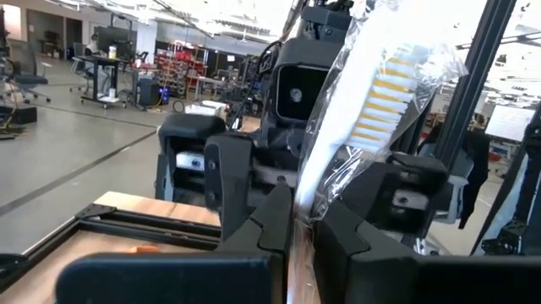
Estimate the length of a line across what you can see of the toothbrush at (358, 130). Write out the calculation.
Real size ≈ 2.3 cm
Opposite edges: (324, 117), (388, 142)
Size in the image = sqrt((388 - 324)^2 + (142 - 117)^2) = 69 px
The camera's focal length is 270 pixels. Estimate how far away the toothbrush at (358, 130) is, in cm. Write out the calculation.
Distance = focal length * real size / size in the image = 270 * 2.3 / 69 = 9.0 cm
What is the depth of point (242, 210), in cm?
14.6
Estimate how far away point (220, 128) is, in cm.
18.9
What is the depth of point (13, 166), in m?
2.536
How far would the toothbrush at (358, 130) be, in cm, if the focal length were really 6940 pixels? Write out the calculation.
Distance = focal length * real size / size in the image = 6940 * 2.3 / 69 = 231.3 cm
